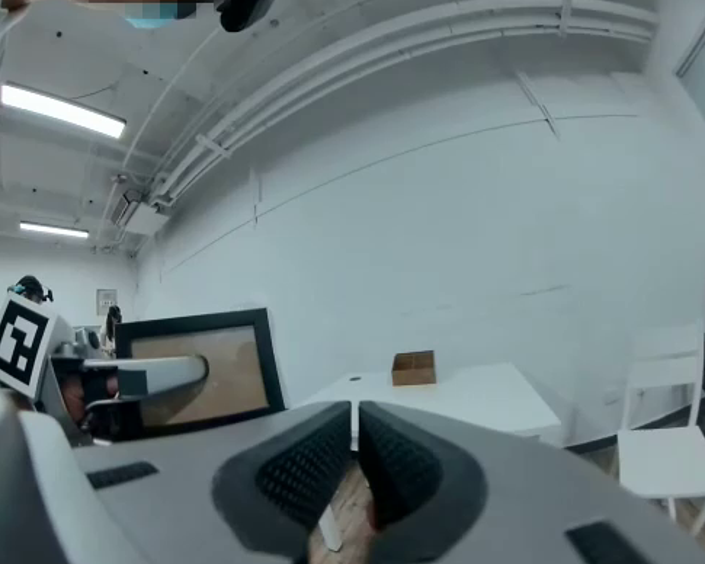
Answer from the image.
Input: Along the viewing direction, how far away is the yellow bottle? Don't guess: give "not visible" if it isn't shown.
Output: not visible
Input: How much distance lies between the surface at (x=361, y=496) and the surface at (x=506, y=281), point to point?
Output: 155.6 cm
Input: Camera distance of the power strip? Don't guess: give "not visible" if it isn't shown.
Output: not visible
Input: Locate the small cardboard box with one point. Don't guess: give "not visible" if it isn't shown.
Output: (x=412, y=368)
